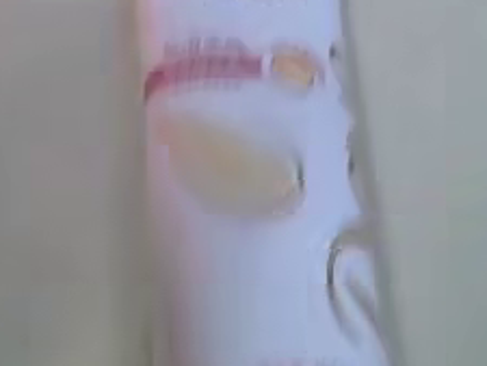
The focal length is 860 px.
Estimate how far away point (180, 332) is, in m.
0.169
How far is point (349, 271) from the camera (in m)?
0.173
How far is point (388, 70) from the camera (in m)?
0.227
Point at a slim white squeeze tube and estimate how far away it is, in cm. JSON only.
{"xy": [271, 347], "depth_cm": 16.4}
